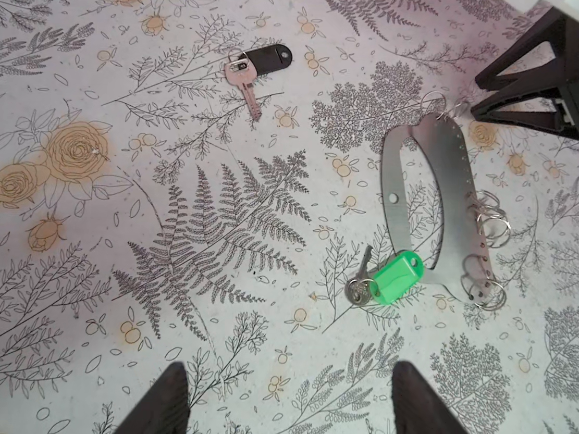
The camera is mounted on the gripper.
Counting only the direction the gripper points, the green key near x=399, y=274 is ahead of the jaw tips by 13.8cm.
Along the camera's viewing axis, the small black-tagged key near x=274, y=57 is 30.1cm out.
Seen from the wrist camera, the small black-tagged key near x=274, y=57 is offset from the fingertips by 1.2cm left.
Measured against the claw, the green key near x=399, y=274 lies right.
Going by the hand-eye camera, the hand must shift toward the small black-tagged key near x=274, y=57 up.
